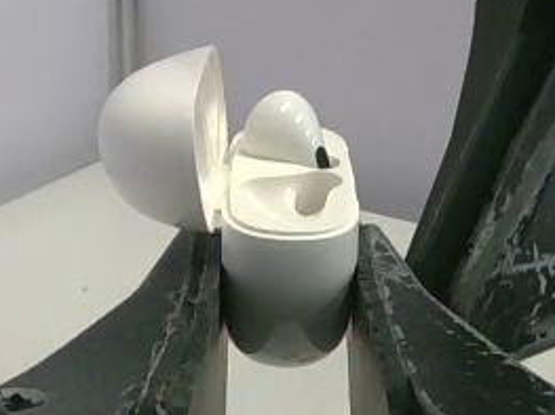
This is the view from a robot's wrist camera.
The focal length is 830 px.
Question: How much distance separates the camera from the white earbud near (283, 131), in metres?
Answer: 0.137 m

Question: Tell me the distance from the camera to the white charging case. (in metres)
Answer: 0.119 m

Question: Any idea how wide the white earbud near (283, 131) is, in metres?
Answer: 0.012 m

